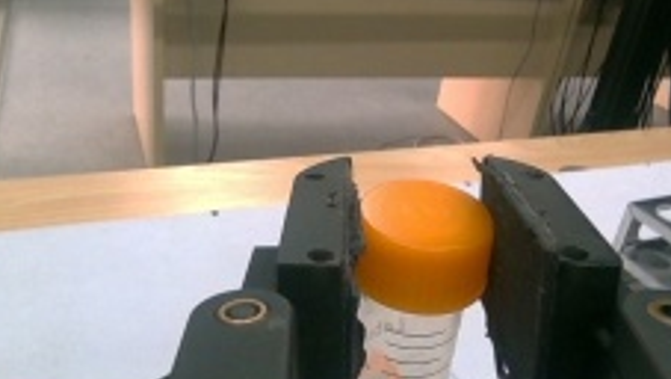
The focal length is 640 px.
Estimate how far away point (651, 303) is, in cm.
7.4
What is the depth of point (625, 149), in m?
0.650
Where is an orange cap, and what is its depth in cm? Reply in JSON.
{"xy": [424, 265], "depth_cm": 9.1}
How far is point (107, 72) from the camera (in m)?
2.471
